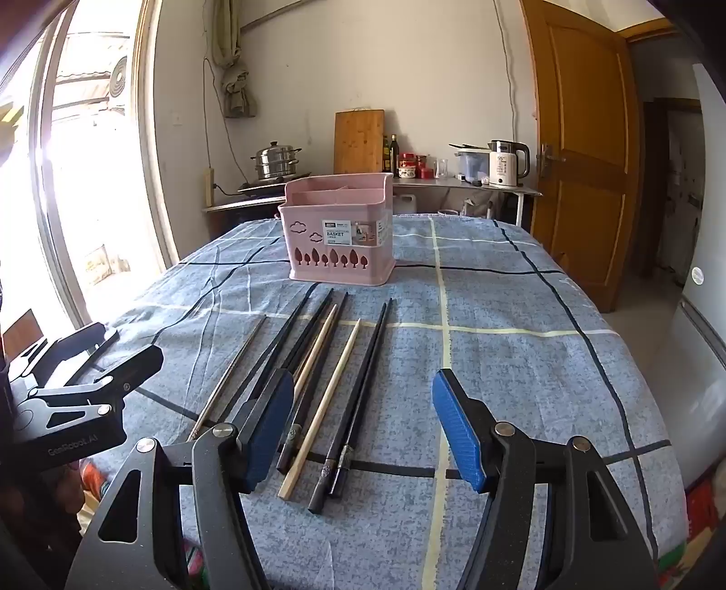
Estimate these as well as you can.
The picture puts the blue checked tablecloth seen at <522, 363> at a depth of 0.22 metres.
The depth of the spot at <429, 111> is 1.36 metres.
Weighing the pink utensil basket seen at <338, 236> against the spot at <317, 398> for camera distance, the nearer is the spot at <317, 398>.
